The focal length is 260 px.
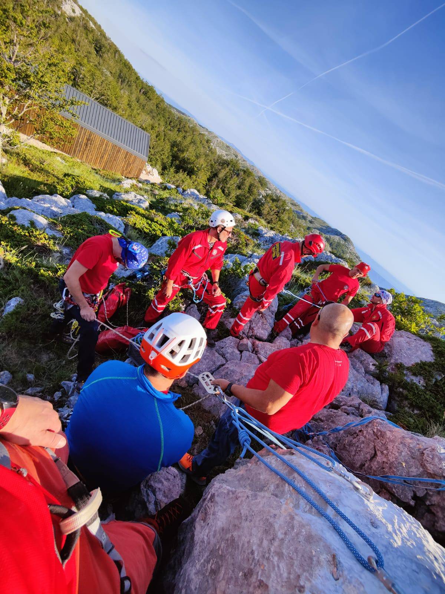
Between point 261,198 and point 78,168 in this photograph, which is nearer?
point 78,168

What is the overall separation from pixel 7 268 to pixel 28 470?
18.3 feet

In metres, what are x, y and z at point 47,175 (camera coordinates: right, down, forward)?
(-8.81, -6.10, 13.12)

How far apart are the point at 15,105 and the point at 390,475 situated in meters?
19.8

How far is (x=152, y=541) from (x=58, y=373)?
3007mm

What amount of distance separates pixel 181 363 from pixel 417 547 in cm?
180

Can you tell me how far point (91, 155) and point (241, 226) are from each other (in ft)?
52.4

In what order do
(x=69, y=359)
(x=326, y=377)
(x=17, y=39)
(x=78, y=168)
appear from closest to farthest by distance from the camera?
(x=326, y=377) < (x=69, y=359) < (x=17, y=39) < (x=78, y=168)

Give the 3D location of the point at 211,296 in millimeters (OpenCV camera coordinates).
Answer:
(-242, -13, 5969)

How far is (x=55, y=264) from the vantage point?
577cm

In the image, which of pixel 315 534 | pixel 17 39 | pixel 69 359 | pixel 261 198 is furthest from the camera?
pixel 261 198

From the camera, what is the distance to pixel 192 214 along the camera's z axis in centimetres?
1506

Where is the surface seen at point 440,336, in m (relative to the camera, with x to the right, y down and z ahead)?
(6.51, 1.17, 7.79)

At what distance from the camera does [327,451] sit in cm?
346

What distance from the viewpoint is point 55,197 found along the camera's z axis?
981 centimetres

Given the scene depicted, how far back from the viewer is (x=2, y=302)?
15.4ft

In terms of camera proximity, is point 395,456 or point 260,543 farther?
point 395,456

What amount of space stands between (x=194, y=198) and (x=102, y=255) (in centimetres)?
2596

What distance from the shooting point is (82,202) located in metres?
10.8

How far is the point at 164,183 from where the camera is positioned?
29969 mm

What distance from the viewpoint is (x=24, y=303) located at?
4.79m

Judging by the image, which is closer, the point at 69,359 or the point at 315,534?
the point at 315,534

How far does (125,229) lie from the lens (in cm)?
985
